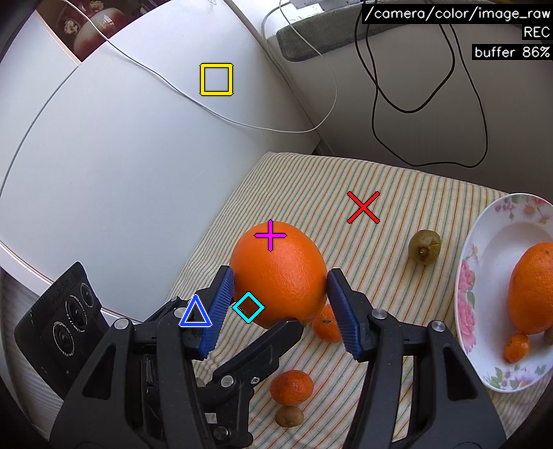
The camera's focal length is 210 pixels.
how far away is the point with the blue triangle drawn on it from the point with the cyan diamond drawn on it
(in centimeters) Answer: around 4.1 centimeters
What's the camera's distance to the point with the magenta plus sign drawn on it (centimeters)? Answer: around 12.0 centimeters
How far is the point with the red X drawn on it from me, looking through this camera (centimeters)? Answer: around 23.3 centimeters
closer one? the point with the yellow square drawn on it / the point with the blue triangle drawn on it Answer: the point with the blue triangle drawn on it
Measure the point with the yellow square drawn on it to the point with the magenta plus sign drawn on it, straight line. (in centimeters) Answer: around 35.2 centimeters
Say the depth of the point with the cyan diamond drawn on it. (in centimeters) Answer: around 11.2 centimeters
